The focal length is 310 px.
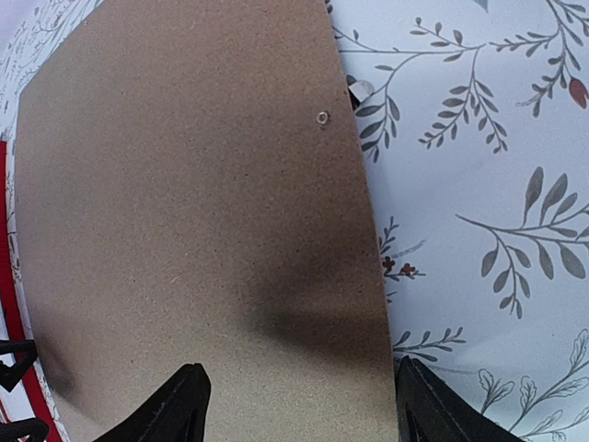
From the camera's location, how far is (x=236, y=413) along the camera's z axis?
4.62 inches

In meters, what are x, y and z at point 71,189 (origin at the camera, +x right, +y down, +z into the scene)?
(-0.143, -0.019, 0.163)

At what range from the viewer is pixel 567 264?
7.3cm

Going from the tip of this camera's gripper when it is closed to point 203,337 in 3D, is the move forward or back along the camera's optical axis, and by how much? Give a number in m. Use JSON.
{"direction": "forward", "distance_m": 0.028}

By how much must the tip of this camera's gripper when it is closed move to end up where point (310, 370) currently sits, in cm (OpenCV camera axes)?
(0.4, 0.2, 1.1)

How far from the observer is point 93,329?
15.7cm

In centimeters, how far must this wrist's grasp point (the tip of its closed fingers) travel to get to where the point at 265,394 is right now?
2.9

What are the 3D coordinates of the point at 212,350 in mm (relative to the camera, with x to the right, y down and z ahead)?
(-35, 55, 121)

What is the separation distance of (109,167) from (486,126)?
170 mm

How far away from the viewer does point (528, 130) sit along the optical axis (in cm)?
7.7

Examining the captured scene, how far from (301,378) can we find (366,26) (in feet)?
0.428

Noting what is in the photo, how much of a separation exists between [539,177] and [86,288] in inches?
8.83

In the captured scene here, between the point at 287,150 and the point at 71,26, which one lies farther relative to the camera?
the point at 71,26

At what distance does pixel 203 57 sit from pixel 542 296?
0.521 feet

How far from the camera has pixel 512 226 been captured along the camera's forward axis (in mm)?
81

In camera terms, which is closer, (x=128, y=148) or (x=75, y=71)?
(x=128, y=148)

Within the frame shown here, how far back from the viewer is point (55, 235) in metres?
0.174

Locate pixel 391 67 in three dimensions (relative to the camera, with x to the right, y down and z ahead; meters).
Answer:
(0.032, -0.051, 0.094)

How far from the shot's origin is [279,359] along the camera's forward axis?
109 millimetres

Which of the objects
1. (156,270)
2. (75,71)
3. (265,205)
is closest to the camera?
(265,205)

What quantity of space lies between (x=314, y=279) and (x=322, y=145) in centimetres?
4.5

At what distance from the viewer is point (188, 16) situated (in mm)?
126

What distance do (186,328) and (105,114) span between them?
4.91 inches

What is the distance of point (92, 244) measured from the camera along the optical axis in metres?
0.153

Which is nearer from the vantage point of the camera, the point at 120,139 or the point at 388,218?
the point at 388,218

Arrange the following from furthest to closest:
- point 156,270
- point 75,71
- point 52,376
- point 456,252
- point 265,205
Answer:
point 52,376
point 75,71
point 156,270
point 265,205
point 456,252

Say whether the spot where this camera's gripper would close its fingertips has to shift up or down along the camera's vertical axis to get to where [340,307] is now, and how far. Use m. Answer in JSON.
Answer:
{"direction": "up", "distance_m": 0.023}
